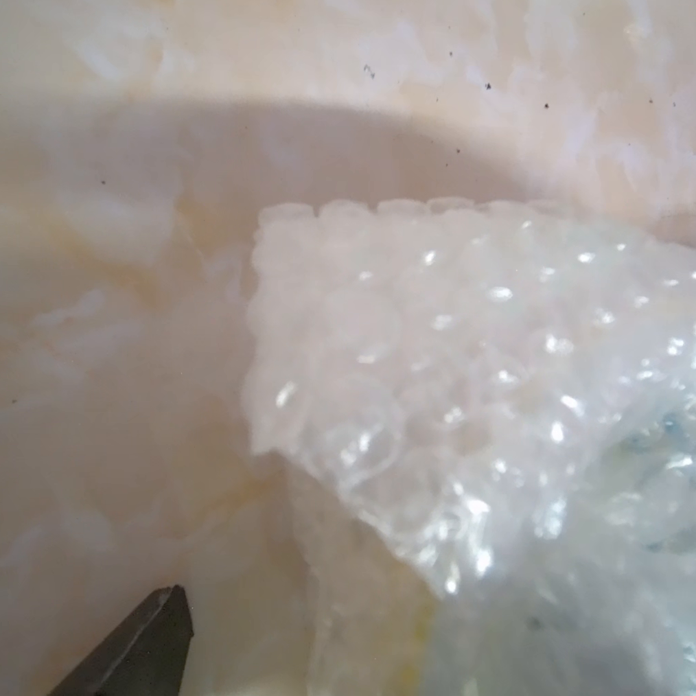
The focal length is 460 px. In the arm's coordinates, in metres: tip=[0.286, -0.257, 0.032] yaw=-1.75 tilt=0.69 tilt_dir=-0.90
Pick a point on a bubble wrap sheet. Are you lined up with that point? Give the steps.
Bubble wrap sheet: at (561, 600)
Going straight down, the gripper lands at: (313, 586)
Offset right in the image ≈ 0.021 m
Offset up in the image ≈ 0.014 m (measured in the arm's xy plane; from this camera angle, the point appears below the landing spot)
Image right, in the arm's axes = (cos(yaw), sin(yaw)) = (cos(-1.75), sin(-1.75)) = (-0.178, -0.984)
Image up, in the arm's axes = (-sin(yaw), cos(yaw)) = (0.984, -0.178)
Move = offset right * image right + offset up * image up = 0.021 * (-0.178, -0.984) + 0.014 * (0.984, -0.178) = (0.010, -0.023) m
Goal = tip + move = (0.286, -0.257) + (0.010, -0.023) = (0.296, -0.280) m
Distance to move = sqrt(0.010^2 + (-0.023)^2) = 0.025 m
Lined up (within 0.02 m)? 0.025 >= 0.02, so no
